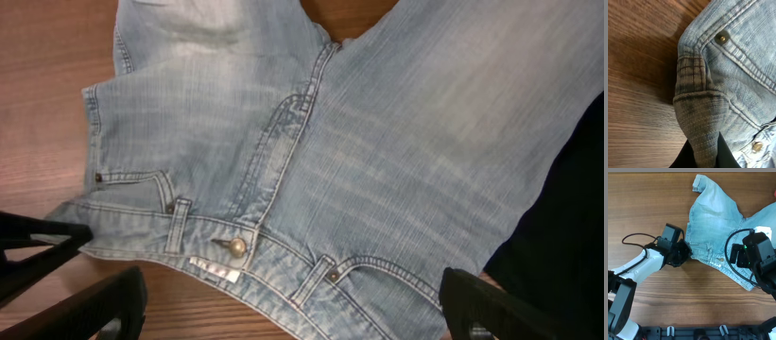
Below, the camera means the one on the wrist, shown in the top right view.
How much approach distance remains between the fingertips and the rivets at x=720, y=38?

The rivets at x=720, y=38: 0.026 metres.

